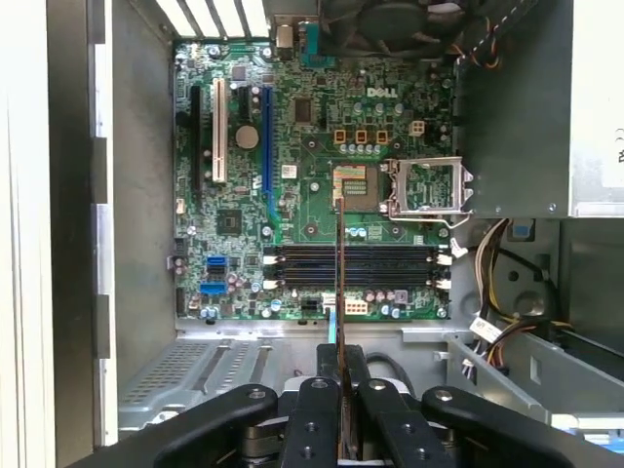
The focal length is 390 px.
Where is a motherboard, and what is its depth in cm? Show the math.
Pixel: (287, 131)
Edge pixels: (310, 320), (313, 24)
Apparent size = √((313 − 310)² + (320 − 24)²) = 296 px
Actual size ≈ 24.6 cm
Depth = focal length × actual size / apparent size = 390 × 24.6 / 296 = 32.4 cm
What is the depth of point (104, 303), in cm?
18.9
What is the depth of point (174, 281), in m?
0.34
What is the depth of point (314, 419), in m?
0.09
